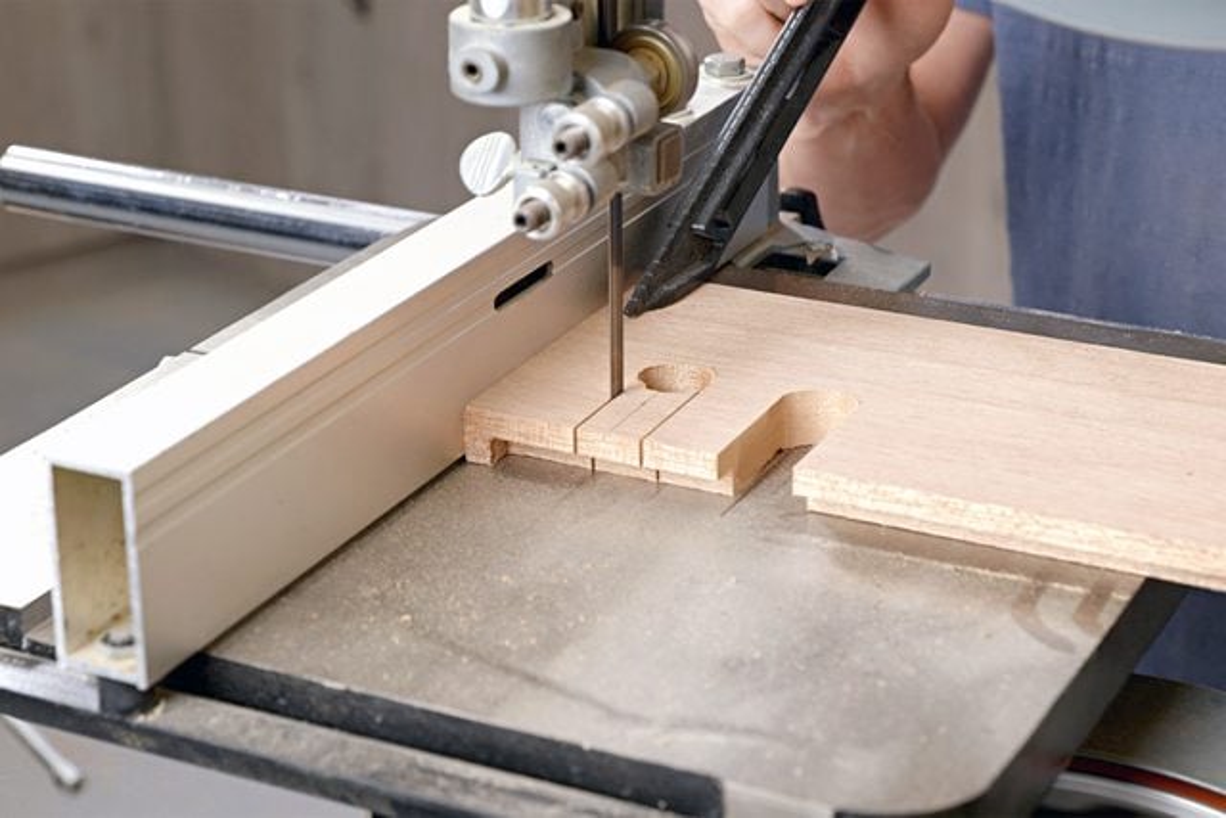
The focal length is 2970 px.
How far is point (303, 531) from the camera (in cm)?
89.5
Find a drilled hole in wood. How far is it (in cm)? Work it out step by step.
Position in the image: (677, 378)
Edge pixels: (638, 378), (713, 378)
Size in the image = 713 - 638 = 75 px
Actual size ≈ 2.5 cm
Distance = focal length · actual size / size in the image = 2970 · 2.5 / 75 = 99.0 cm
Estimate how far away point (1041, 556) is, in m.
0.892
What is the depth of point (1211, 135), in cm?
130.4
